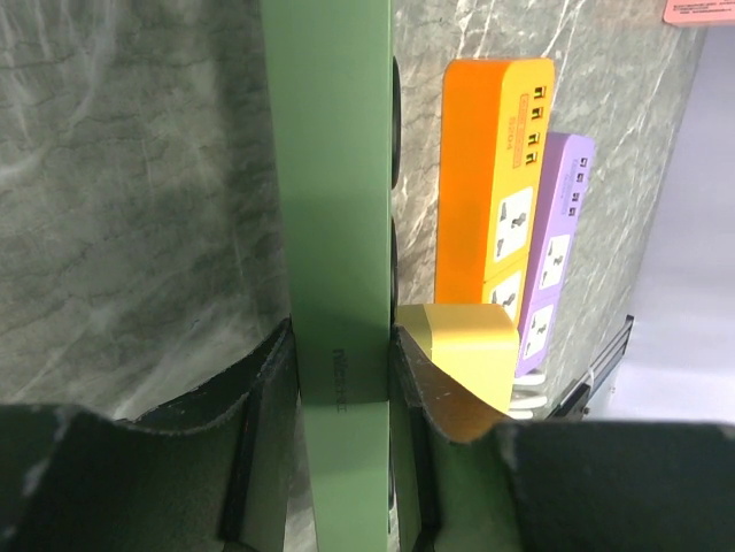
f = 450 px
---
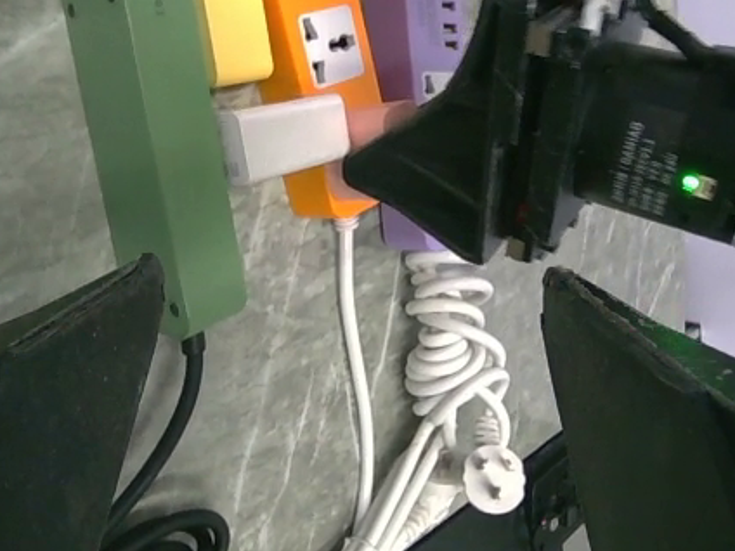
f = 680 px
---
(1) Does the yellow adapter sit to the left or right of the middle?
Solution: left
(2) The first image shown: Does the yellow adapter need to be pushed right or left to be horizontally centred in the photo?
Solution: left
